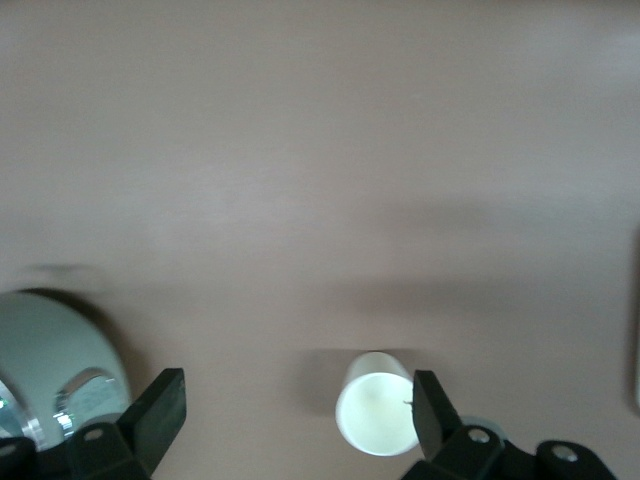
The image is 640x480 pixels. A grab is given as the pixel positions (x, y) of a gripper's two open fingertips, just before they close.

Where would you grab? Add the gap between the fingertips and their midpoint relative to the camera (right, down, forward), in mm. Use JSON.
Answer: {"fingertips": [[328, 402], [414, 395]], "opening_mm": 82, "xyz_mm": [46, 147, 369]}

